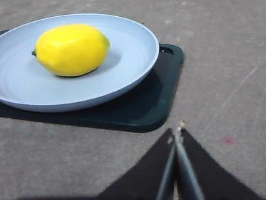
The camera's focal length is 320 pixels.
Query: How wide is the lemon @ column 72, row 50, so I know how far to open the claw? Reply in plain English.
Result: To fit around the lemon @ column 72, row 50, the fingers should spread 7.6 cm.
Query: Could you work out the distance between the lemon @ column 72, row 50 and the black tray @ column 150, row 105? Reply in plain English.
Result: A straight line from the lemon @ column 72, row 50 to the black tray @ column 150, row 105 would be 9.7 cm long.
